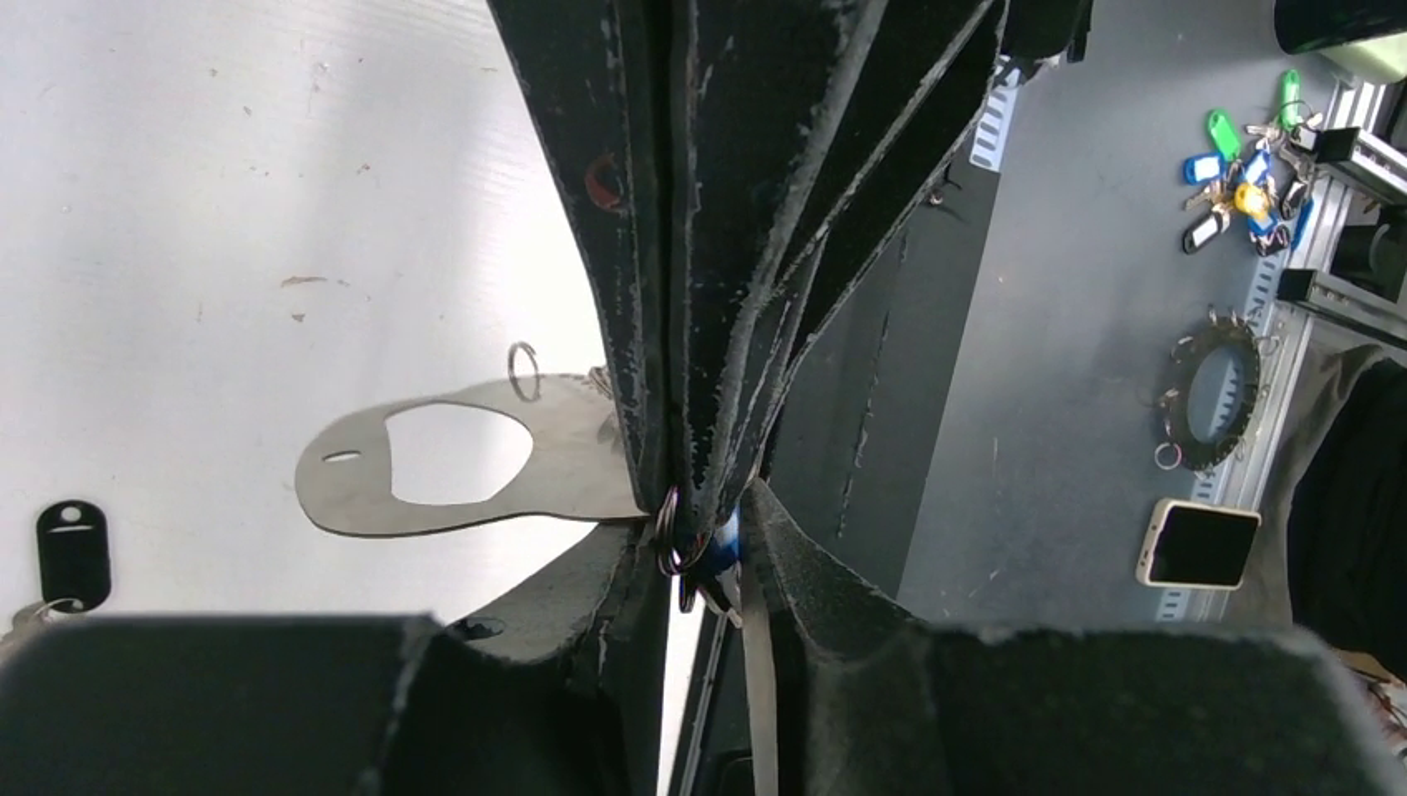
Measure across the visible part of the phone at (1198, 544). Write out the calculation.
True size ≈ 7.8 cm
Opposite edges: (1191, 585), (1205, 505)
Size in pixels = √((1205 - 1191)² + (585 - 505)²) = 81 px
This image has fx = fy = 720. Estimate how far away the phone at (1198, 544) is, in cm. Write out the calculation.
Distance from the camera = focal length × true size / size in pixels = 720 × 7.8 / 81 = 69.3 cm
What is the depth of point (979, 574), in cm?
54.8
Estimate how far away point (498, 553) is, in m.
0.377
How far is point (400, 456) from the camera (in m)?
0.347
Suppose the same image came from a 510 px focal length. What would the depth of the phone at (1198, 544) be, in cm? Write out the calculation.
Distance from the camera = focal length × true size / size in pixels = 510 × 7.8 / 81 = 49.1 cm
